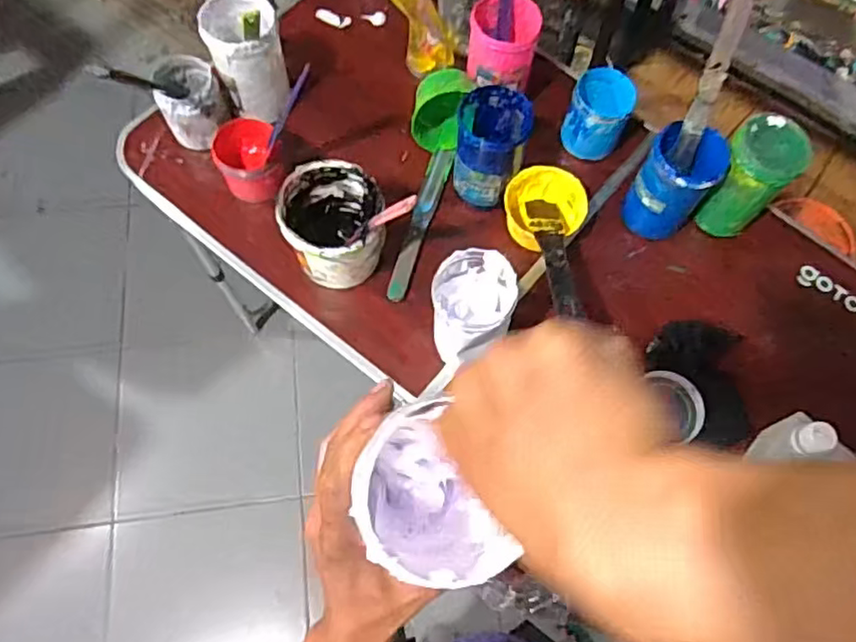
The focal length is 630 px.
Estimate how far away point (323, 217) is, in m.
0.771
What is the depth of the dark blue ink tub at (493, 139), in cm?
86.7
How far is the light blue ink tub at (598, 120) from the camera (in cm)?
92.8
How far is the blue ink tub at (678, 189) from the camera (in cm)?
89.0
